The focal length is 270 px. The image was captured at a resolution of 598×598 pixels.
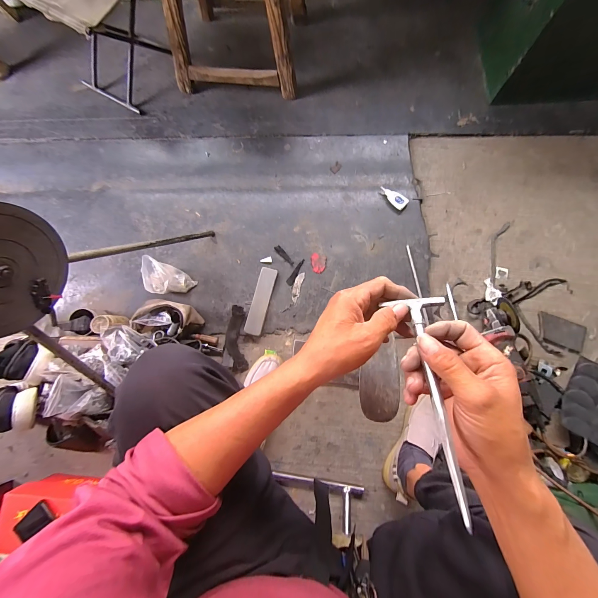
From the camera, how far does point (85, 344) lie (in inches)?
26.15

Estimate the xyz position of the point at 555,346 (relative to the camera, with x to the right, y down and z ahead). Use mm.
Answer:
(666, 122, 717)

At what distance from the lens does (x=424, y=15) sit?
84.3 cm

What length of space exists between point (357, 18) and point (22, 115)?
1095 mm

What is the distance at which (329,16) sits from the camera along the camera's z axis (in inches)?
34.06

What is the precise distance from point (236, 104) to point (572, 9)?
32.15 inches

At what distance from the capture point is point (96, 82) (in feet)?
2.729

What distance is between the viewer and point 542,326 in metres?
0.728

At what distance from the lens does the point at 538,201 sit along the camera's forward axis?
79.5 centimetres

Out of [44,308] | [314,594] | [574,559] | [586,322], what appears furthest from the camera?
[586,322]

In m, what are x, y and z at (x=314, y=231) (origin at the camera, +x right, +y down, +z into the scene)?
(0.044, -0.195, 0.787)

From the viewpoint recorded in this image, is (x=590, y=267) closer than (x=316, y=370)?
No

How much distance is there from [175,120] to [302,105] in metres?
0.389

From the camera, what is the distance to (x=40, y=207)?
78.7cm

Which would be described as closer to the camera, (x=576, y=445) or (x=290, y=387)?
(x=290, y=387)

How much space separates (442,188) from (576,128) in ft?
1.337

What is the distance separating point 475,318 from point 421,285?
0.548ft

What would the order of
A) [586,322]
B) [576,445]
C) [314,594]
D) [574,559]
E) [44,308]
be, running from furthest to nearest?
[586,322] > [576,445] > [44,308] > [314,594] > [574,559]

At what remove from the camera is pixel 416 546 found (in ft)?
1.202

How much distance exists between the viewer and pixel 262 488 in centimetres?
38.0

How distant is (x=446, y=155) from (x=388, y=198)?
233 millimetres

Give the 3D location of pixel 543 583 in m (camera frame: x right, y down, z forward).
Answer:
(0.180, 0.209, 0.206)

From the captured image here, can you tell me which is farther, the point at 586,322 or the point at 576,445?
the point at 586,322
